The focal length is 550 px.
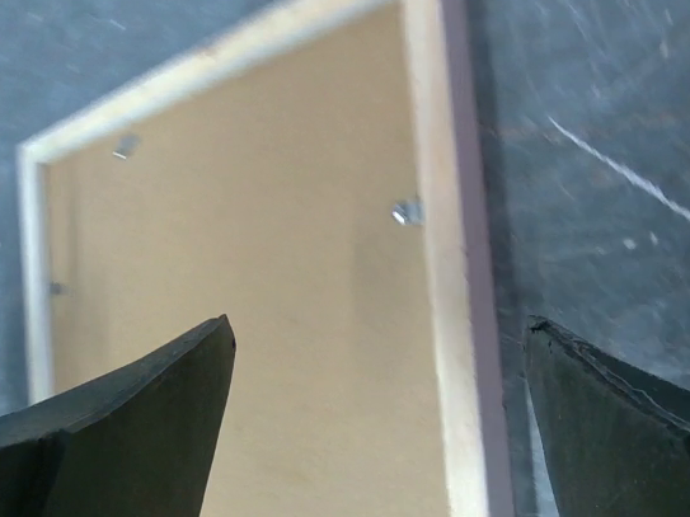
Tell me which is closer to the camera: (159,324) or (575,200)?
(575,200)

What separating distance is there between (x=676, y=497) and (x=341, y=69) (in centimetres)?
21.1

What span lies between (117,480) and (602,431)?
0.081 meters

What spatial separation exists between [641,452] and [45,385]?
40.3 centimetres

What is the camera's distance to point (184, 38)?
313 mm

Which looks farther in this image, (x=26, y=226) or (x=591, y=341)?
(x=26, y=226)

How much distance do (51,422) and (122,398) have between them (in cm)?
1.3

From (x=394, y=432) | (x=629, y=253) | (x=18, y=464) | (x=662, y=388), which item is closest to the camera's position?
(x=18, y=464)

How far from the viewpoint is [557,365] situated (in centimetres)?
11.7

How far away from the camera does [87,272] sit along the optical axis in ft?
1.240

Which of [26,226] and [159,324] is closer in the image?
[159,324]

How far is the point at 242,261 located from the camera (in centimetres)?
28.0

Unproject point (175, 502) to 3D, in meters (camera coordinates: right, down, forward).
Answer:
(-0.033, 0.048, 0.110)

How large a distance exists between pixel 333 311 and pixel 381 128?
81mm

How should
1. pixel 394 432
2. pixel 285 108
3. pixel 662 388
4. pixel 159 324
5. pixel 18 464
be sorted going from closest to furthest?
1. pixel 18 464
2. pixel 662 388
3. pixel 394 432
4. pixel 285 108
5. pixel 159 324

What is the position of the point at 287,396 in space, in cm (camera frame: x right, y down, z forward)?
(-2.6, 6.5, 25.8)

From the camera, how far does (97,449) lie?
0.266 ft

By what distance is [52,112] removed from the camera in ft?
1.355

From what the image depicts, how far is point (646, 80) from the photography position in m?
0.164

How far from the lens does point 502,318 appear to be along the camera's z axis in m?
0.192

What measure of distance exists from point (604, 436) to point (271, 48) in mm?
233

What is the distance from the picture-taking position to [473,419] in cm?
19.8

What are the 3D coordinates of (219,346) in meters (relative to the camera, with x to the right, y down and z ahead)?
(-0.031, 0.022, 0.138)
